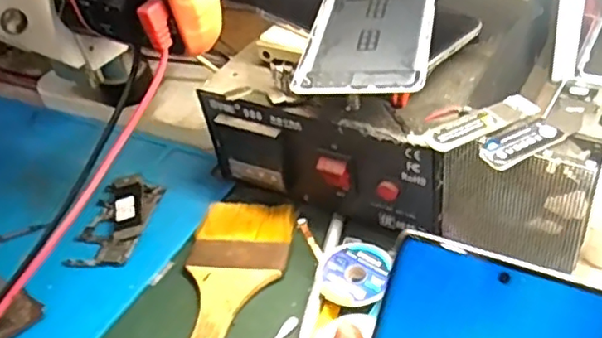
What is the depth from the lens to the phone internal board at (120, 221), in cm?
42.6
